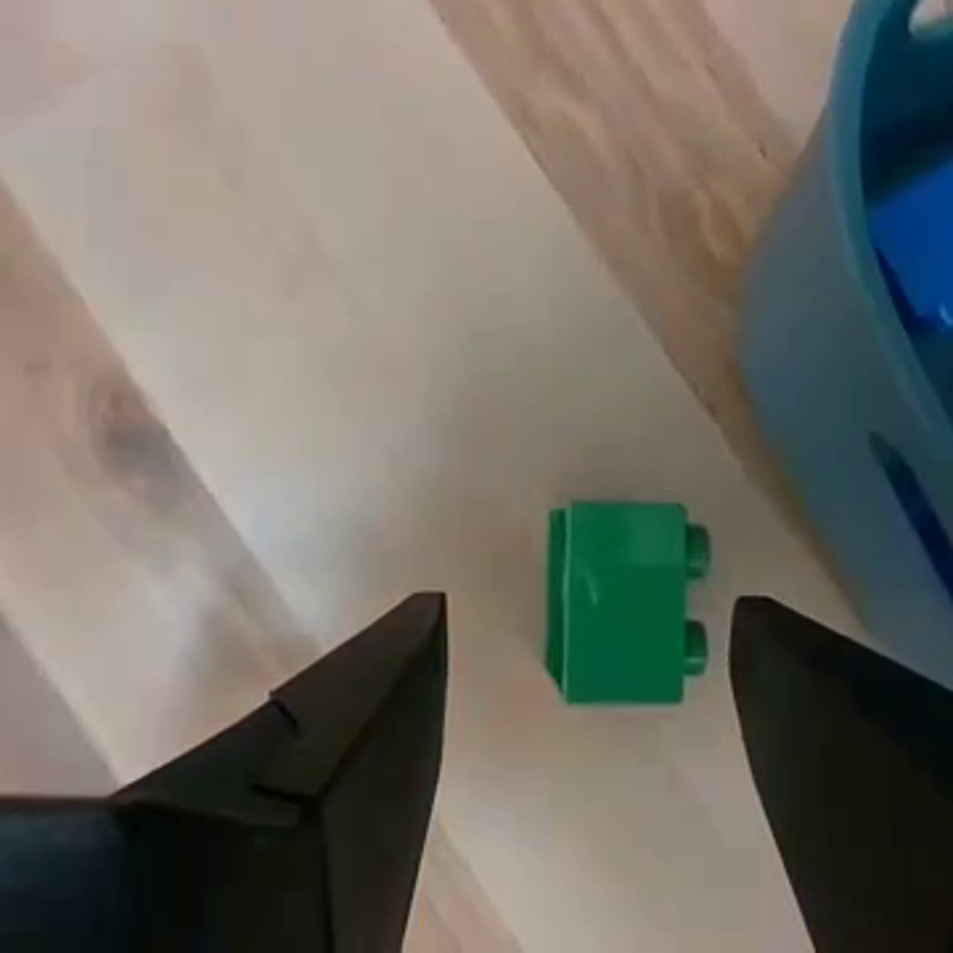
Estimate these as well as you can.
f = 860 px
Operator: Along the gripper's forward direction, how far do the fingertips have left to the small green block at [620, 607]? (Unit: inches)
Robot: 1.0 in
